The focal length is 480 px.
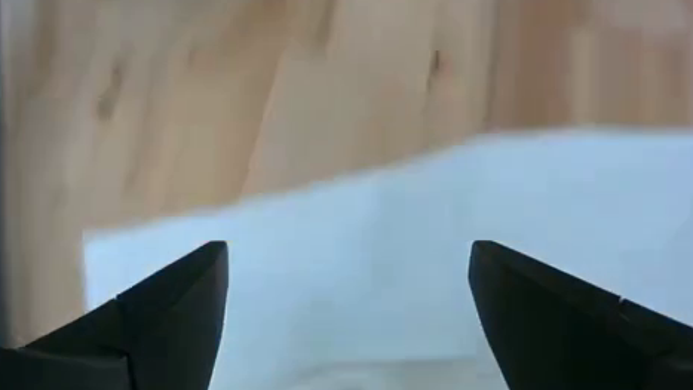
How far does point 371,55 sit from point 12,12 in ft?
0.682

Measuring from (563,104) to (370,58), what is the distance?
0.089 m

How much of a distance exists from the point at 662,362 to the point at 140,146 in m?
0.215

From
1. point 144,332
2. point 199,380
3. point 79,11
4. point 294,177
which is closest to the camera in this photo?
point 144,332

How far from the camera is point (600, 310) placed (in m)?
0.074

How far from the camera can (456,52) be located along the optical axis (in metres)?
0.229

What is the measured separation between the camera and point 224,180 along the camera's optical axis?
0.697ft

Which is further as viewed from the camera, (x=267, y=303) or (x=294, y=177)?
(x=294, y=177)

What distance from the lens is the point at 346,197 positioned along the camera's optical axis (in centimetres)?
19.6

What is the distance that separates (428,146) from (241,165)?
0.273 ft

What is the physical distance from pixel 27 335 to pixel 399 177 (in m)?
0.167

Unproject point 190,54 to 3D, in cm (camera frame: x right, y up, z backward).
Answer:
(-8.1, 7.3, -24.1)

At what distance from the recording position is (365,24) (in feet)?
0.785

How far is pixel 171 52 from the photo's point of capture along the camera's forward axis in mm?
242

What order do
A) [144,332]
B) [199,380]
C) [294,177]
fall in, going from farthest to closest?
[294,177] > [199,380] > [144,332]

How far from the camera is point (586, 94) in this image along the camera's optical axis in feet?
0.711

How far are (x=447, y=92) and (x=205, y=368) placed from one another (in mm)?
171

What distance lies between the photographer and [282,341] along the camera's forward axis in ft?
0.561

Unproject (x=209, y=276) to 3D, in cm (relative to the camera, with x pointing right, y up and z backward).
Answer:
(-2.5, -1.5, -8.8)

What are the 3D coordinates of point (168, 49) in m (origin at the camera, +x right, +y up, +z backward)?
(-0.093, 0.076, -0.243)

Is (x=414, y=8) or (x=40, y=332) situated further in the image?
(x=414, y=8)

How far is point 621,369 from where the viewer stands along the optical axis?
6.7cm
